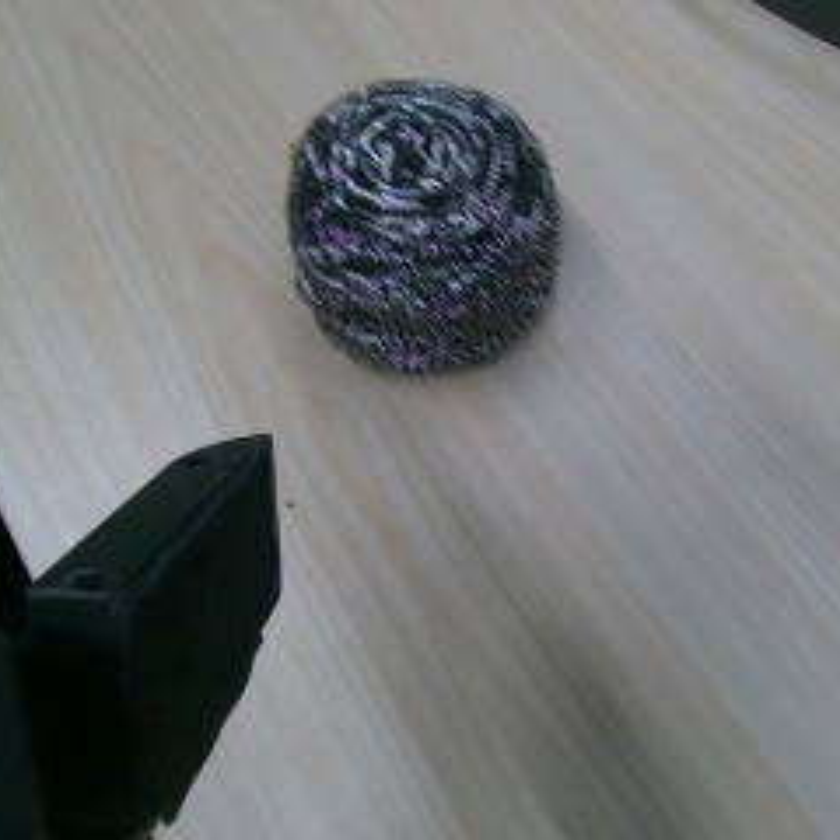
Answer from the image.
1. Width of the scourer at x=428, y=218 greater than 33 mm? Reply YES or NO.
YES.
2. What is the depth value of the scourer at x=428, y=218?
Its depth is about 14.9 cm.
